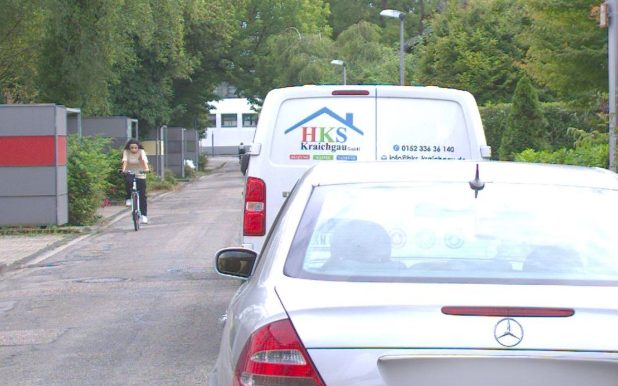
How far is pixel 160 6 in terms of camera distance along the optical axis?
5000cm

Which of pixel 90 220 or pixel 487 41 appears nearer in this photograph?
pixel 487 41

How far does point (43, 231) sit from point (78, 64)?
17230 millimetres

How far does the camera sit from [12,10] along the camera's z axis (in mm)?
50652

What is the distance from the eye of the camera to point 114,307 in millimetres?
18123

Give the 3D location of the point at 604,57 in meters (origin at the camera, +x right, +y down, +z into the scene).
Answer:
(2.95, -1.35, 19.01)

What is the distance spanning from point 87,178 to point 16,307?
1932cm

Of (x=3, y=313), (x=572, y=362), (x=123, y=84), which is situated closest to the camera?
(x=572, y=362)

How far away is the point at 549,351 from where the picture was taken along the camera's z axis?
17.8ft

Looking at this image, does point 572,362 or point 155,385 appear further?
point 155,385

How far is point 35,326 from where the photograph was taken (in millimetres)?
16556

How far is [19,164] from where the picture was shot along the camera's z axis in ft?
115

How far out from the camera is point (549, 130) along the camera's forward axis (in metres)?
24.4

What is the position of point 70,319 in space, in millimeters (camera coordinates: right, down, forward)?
(-2114, 1111, 16982)

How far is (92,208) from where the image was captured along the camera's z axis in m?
38.4

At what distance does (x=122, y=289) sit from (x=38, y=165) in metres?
15.2

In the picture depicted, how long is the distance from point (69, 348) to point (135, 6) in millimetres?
35144

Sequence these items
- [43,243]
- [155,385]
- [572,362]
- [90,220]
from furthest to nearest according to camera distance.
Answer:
[90,220], [43,243], [155,385], [572,362]

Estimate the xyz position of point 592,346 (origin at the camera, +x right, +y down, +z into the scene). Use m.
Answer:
(0.81, 0.43, 5.46)

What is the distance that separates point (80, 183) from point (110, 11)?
1644 cm

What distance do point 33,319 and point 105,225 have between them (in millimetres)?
18358

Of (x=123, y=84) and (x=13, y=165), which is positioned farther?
(x=123, y=84)

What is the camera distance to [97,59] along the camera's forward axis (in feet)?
166
